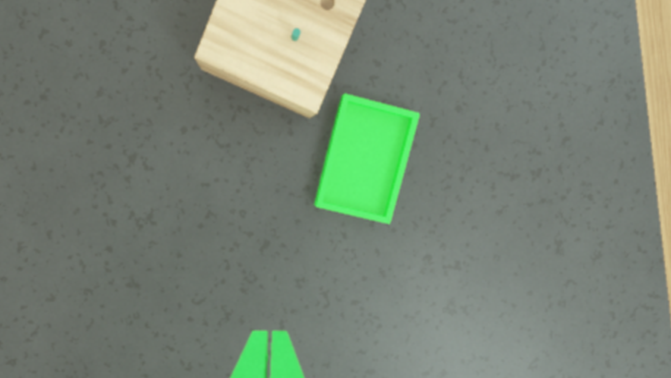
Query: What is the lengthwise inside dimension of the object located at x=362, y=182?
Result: 0.075 metres
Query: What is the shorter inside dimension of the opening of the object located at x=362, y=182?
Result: 0.049 metres
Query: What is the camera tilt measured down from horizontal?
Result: 80 deg
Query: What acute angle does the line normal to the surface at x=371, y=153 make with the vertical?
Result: 0 deg
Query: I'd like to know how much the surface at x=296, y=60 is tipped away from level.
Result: 0 deg
